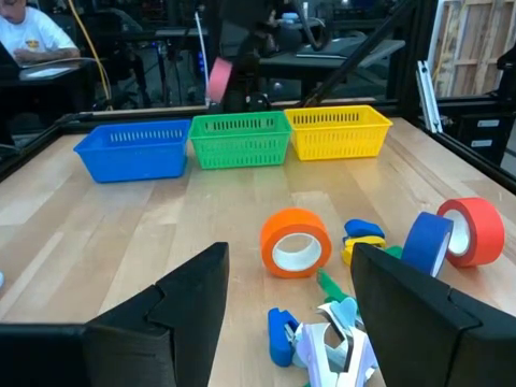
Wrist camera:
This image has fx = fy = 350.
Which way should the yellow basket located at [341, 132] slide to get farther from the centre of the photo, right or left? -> right
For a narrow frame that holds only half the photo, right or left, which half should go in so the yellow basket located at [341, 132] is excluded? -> left
